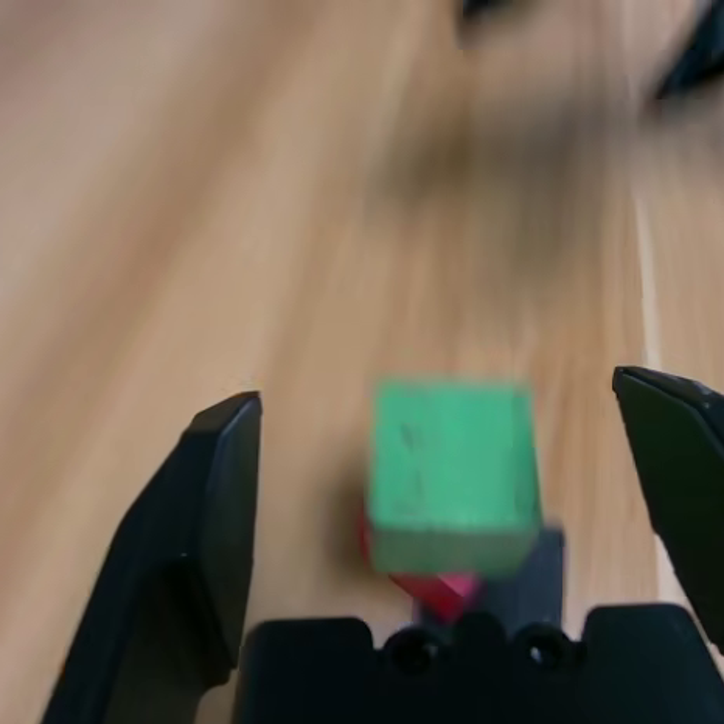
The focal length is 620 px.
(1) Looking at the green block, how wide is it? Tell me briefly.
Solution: About 4.3 centimetres.
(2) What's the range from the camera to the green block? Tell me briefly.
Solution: About 15.9 centimetres.
